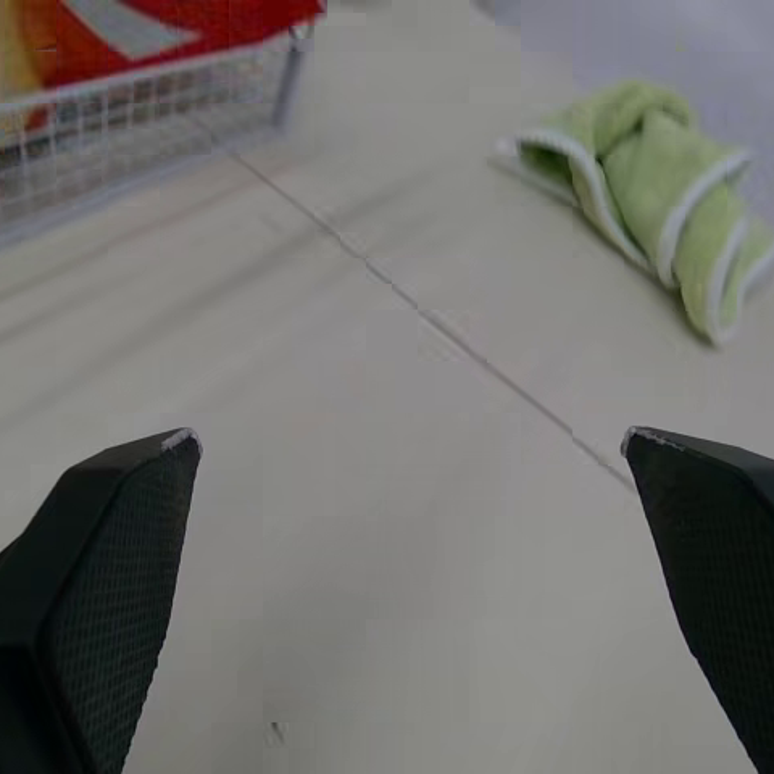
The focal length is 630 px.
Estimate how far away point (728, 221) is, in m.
0.376
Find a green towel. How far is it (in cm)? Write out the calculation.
Pixel: (626, 153)
Edge pixels: (565, 109), (765, 277)
Apparent size = √((765 − 565)² + (277 − 109)²) = 261 px
Physical size ≈ 16.7 cm
Distance from the camera = focal length × physical size / apparent size = 630 × 16.7 / 261 = 40.3 cm
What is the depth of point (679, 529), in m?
0.086
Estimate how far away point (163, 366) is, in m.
0.248
